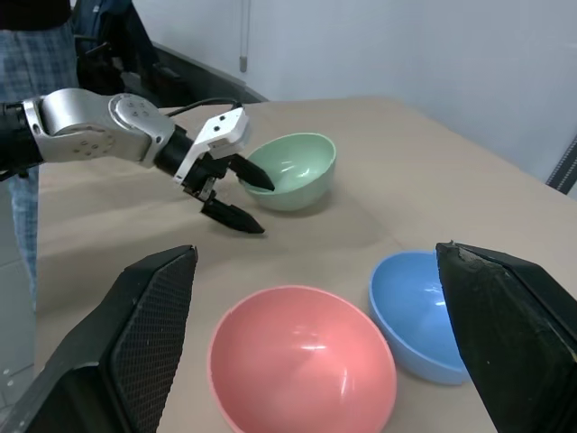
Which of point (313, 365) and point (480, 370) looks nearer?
point (480, 370)

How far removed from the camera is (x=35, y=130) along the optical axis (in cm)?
30.8

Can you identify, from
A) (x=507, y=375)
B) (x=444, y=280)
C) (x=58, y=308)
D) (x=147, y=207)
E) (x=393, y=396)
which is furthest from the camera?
(x=147, y=207)

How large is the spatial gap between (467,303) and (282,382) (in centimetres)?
23.8

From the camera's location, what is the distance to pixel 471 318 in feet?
0.267

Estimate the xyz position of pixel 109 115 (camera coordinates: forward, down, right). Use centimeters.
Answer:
(34.3, -9.9, -17.0)

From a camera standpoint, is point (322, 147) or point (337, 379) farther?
point (322, 147)

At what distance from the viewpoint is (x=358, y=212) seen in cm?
49.1

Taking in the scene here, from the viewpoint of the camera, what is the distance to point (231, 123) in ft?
1.146

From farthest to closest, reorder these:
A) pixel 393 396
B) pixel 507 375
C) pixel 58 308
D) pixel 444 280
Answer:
1. pixel 58 308
2. pixel 393 396
3. pixel 444 280
4. pixel 507 375

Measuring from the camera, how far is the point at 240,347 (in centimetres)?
27.2

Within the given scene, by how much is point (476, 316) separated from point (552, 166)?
35.23 inches

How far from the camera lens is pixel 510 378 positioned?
2.68 inches

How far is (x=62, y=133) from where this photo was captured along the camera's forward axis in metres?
0.315

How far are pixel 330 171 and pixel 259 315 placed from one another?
0.221 m

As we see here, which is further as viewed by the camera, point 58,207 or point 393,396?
point 58,207

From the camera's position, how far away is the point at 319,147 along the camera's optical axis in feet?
1.619

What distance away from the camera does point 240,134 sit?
34.8cm

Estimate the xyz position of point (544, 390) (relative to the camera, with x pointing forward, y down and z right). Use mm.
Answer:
(60, 30, 45)

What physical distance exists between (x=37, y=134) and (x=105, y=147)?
5.7cm

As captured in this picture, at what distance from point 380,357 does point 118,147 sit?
0.310 metres

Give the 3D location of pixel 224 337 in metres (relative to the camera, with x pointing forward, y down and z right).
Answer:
(0.256, 0.089, -0.043)

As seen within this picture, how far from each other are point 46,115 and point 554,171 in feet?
3.022
